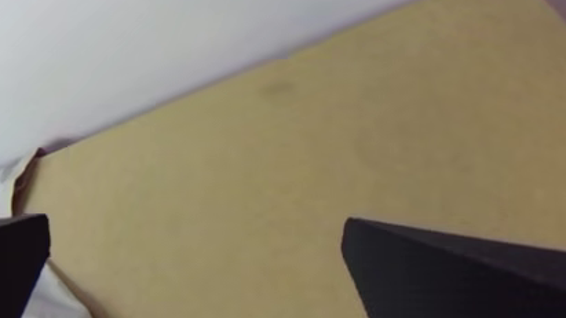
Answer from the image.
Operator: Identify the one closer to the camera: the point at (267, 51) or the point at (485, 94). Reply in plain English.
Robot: Comparing the point at (267, 51) and the point at (485, 94), the smaller distance from the camera belongs to the point at (485, 94).
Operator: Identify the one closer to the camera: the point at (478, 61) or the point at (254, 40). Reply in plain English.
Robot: Comparing the point at (478, 61) and the point at (254, 40), the smaller distance from the camera belongs to the point at (478, 61).
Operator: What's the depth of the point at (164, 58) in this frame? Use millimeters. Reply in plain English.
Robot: The image puts the point at (164, 58) at a depth of 501 millimeters.
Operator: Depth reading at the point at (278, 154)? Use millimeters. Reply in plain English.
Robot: The distance from the camera to the point at (278, 154) is 441 millimeters.
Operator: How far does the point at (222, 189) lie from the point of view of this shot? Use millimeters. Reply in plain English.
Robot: The camera's distance to the point at (222, 189) comes out to 438 millimeters.
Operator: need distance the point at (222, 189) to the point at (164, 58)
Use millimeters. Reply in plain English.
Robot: The real-world distance between the point at (222, 189) and the point at (164, 58) is approximately 169 millimeters.
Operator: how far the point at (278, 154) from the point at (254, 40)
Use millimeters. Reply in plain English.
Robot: distance from the point at (278, 154) to the point at (254, 40) is roughly 151 millimeters
